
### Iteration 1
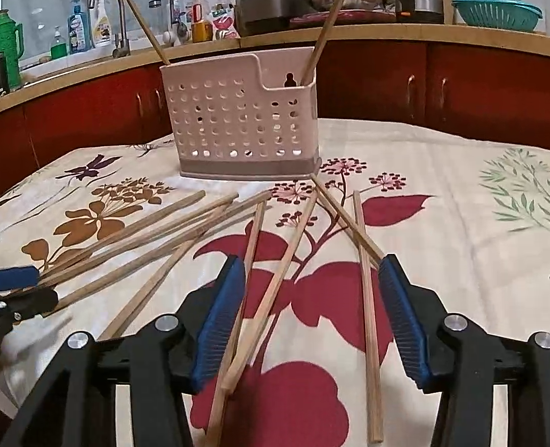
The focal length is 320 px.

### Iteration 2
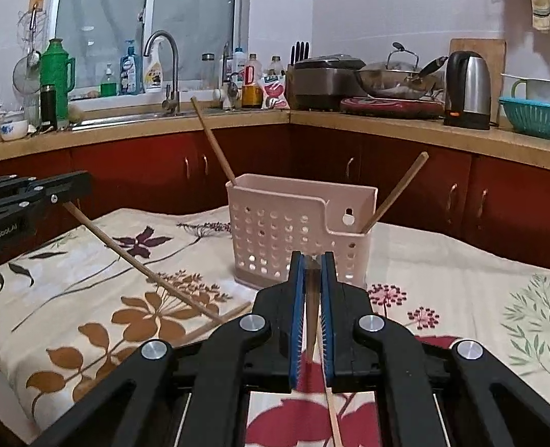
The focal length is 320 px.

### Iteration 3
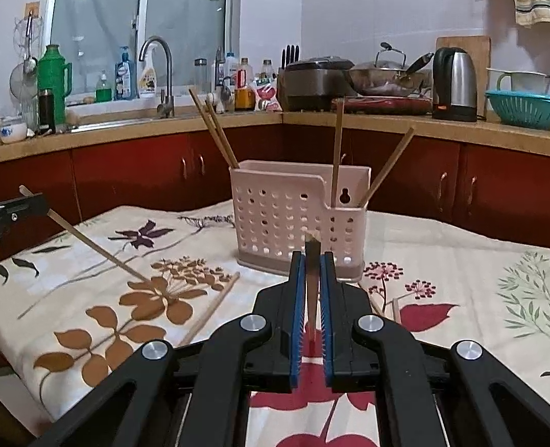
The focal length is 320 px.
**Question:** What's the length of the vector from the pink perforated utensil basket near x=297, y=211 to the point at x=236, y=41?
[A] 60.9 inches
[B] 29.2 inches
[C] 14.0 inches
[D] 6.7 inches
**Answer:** A

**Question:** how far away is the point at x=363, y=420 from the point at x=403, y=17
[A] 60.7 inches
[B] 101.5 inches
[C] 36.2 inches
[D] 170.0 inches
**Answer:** A

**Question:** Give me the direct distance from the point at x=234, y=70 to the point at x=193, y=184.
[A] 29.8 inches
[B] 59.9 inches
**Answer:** A

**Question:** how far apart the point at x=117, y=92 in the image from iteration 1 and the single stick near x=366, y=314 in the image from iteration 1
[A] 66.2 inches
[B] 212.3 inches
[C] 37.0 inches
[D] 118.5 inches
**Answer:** C

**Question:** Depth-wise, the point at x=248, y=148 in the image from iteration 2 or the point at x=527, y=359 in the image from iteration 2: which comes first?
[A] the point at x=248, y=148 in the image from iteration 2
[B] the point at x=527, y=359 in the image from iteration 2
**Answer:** B

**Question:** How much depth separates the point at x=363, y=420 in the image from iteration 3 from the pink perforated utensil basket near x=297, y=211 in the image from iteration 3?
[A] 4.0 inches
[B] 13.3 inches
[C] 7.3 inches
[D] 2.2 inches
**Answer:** C

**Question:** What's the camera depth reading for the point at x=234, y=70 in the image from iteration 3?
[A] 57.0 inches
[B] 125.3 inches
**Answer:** A

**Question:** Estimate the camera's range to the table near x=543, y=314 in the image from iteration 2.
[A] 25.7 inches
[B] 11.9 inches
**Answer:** B

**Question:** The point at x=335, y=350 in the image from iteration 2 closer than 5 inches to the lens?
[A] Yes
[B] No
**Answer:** A

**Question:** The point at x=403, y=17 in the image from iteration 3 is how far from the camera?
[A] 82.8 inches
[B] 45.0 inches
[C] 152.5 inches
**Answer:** B

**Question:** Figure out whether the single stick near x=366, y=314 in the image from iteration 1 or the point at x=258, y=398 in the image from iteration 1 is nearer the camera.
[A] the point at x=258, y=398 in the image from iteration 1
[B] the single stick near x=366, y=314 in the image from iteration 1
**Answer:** A

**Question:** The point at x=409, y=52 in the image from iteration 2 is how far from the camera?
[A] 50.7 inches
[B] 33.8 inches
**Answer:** B

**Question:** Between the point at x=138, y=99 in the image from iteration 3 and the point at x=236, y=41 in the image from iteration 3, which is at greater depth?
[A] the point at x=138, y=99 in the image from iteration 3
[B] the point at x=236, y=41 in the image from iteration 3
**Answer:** B

